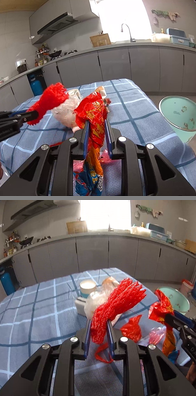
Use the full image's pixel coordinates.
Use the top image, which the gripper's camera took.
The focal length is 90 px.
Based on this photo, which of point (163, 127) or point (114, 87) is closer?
point (163, 127)

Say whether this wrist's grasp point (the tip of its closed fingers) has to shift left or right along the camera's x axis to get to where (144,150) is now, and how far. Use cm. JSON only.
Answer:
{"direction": "right", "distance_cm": 4.1}

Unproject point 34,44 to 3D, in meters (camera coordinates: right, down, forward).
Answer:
(-1.667, -1.429, 1.710)

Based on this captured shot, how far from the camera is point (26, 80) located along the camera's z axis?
1.31 meters

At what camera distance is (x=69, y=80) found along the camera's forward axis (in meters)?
1.58

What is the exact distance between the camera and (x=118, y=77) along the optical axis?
1.28 m

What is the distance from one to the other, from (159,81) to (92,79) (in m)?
0.99

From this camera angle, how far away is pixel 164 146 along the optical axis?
0.15m

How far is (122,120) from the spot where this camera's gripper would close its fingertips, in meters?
0.17

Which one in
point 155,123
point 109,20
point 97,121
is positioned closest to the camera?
point 97,121

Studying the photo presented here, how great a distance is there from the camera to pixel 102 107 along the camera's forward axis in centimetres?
12.8

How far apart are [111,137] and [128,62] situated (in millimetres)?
1219

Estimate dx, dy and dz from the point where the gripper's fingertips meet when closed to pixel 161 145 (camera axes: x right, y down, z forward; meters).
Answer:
(0.146, 0.068, 0.025)

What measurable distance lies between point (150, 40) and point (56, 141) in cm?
186.7

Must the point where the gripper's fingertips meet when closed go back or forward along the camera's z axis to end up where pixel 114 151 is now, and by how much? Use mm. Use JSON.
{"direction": "back", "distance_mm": 64}

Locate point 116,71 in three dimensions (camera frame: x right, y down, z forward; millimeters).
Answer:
(251, -363, 1246)

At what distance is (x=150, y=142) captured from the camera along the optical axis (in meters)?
0.17

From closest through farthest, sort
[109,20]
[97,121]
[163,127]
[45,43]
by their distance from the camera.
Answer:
[97,121]
[163,127]
[109,20]
[45,43]

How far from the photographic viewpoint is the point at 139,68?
1.11 metres

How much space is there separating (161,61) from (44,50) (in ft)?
8.30

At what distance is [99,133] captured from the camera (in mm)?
111

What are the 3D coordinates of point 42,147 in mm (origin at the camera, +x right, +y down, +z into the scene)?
(-45, 41, 59)

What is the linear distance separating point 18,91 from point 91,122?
67.92 inches

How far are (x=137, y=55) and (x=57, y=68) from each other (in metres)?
1.33

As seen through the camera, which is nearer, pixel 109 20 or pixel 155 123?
pixel 155 123

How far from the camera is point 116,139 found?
0.252 ft
